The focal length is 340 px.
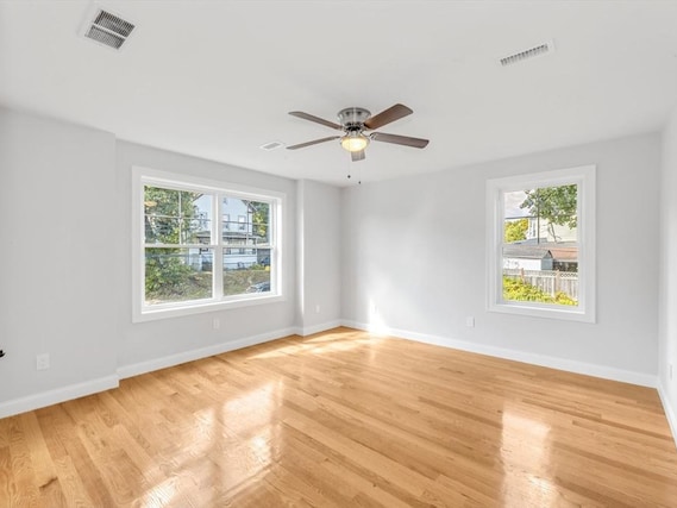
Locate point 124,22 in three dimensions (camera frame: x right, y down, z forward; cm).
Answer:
(-110, -119, 173)

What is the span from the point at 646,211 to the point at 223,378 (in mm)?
4643

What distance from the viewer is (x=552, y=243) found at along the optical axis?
396cm

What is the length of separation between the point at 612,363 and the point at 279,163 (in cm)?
443

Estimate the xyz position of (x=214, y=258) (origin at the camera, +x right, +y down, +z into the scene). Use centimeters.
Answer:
(-165, 6, 450)

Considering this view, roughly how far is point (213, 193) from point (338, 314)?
2970 mm

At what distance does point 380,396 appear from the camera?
3.16 meters

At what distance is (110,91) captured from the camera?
2453mm

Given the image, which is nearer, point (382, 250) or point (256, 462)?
point (256, 462)

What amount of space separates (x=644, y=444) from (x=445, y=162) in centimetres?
331

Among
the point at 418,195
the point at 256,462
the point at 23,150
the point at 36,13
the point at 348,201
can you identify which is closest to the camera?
the point at 36,13

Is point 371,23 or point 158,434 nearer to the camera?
point 371,23

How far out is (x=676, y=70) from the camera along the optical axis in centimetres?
211

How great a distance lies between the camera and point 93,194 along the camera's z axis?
3235 mm

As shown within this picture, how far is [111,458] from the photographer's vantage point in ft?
7.27

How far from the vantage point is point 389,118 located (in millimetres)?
2302

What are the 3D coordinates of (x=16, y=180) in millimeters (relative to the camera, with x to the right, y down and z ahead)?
(-2686, -614, 2822)

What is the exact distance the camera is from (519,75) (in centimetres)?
220

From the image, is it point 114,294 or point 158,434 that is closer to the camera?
point 158,434

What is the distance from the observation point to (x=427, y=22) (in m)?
1.70

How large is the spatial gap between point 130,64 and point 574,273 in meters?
4.57

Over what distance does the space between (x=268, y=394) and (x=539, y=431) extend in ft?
7.53

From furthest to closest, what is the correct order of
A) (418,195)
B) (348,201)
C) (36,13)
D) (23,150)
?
(348,201) → (418,195) → (23,150) → (36,13)
